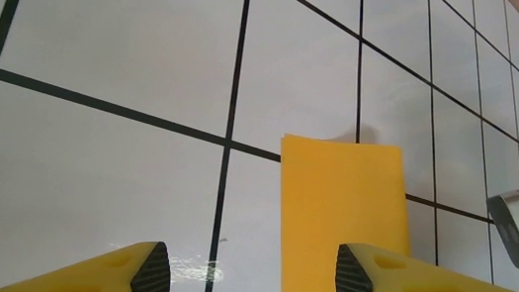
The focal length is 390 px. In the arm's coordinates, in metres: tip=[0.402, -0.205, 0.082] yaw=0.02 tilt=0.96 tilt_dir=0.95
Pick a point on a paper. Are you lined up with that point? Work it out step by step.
Paper: at (338, 216)
Where the gripper would land if it went straight down: (127, 244)
Gap right in the image ≈ 0.125 m
Gap up in the image ≈ 0.011 m
Image right, in the arm's axes = (cos(yaw), sin(yaw)) = (cos(0.02), sin(0.02)) = (1.000, 0.020)
Image up, in the arm's axes = (-sin(yaw), cos(yaw)) = (-0.020, 1.000)
Move = gap right · image right + gap up · image up = 0.125 · (1.000, 0.020) + 0.011 · (-0.020, 1.000) = (0.125, 0.013) m
New position = tip + move = (0.402, -0.205) + (0.125, 0.013) = (0.527, -0.192) m
Distance to move = √(0.125² + 0.013²) = 0.126 m
Lined up (within 0.02 m)? 0.126 ≥ 0.02, so no
